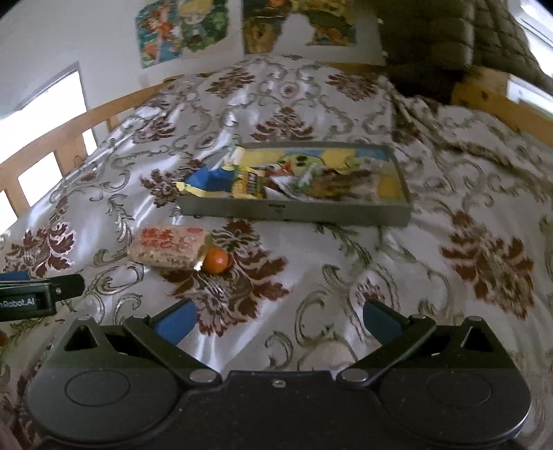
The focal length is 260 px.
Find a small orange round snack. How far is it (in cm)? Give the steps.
Location: (216, 261)
Endpoints: (212, 274), (221, 248)
Apparent size = √((221 - 212)² + (274 - 248)²) = 28 px
Real size ≈ 3.3 cm
Distance = focal length · real size / apparent size = 260 · 3.3 / 28 = 30.6 cm
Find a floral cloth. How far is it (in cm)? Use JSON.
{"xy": [475, 249], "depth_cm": 26.6}
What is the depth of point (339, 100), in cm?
66.3
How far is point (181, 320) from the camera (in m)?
0.11
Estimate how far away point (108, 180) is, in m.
0.41
